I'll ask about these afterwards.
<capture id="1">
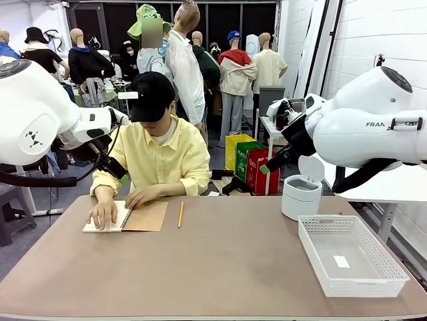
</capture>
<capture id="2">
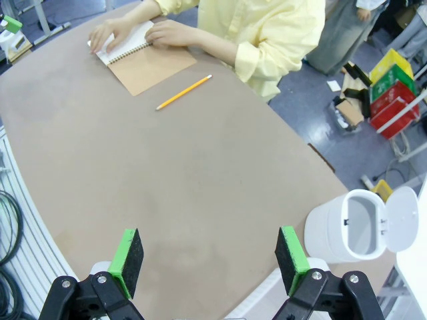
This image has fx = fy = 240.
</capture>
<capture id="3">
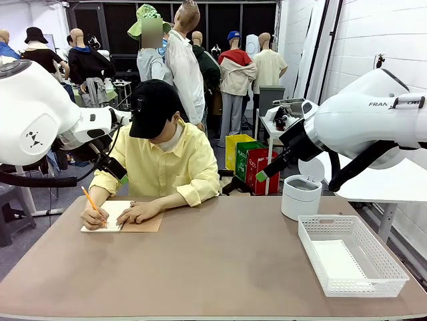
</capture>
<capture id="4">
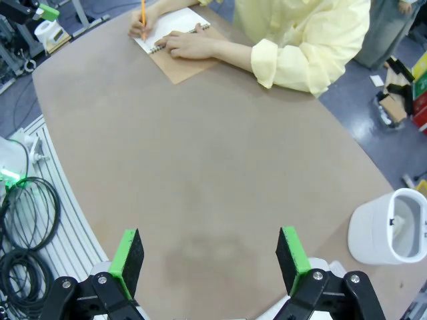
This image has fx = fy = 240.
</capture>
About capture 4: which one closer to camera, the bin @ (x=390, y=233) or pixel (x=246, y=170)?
bin @ (x=390, y=233)
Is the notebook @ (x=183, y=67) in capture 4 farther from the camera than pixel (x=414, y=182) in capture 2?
No
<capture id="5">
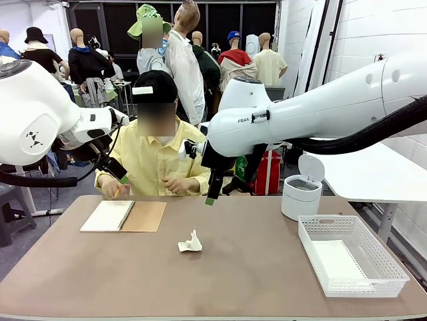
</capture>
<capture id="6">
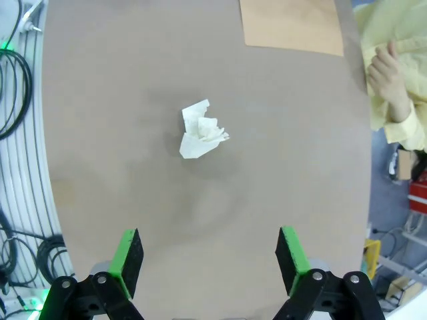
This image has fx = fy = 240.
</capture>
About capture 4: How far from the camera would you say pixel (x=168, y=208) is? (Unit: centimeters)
45.7
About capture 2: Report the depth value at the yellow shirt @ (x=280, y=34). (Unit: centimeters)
55.5
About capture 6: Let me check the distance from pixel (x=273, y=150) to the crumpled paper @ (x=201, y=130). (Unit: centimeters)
12.5
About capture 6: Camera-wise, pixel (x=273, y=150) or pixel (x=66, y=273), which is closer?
pixel (x=273, y=150)
